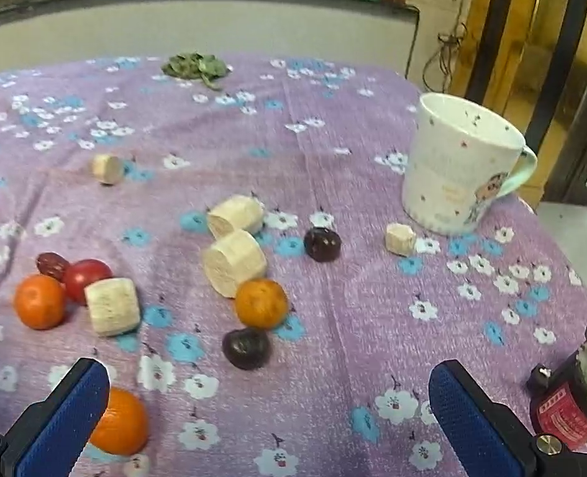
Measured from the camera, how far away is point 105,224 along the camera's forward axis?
280 millimetres

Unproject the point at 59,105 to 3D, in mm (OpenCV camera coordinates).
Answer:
(-337, -198, 459)

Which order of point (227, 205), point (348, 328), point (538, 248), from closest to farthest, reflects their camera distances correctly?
point (348, 328) < point (227, 205) < point (538, 248)

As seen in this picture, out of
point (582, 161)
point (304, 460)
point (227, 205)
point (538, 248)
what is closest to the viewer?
point (304, 460)

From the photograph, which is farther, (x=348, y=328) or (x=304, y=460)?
(x=348, y=328)

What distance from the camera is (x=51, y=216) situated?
278 mm

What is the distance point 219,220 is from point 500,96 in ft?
4.215

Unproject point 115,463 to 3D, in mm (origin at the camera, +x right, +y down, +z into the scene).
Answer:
(-87, 112, 152)

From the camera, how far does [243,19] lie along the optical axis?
1.158 metres

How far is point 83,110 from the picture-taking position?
0.446 meters

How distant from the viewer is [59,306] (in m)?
0.201

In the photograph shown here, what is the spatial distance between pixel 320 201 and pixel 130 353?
20.7 cm

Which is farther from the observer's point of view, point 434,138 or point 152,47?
point 152,47

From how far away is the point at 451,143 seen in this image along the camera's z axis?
0.271 metres

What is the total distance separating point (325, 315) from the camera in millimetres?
245

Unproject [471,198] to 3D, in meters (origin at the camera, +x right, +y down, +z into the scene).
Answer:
(0.150, -0.034, 0.295)

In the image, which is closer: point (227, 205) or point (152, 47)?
point (227, 205)

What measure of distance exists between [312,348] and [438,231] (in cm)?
17.2

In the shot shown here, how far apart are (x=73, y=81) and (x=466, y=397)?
0.679 metres

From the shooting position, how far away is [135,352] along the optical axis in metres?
0.205

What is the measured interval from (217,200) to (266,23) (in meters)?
1.121

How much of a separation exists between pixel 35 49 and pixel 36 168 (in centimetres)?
115.8

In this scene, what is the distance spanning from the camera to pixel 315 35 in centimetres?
123.2
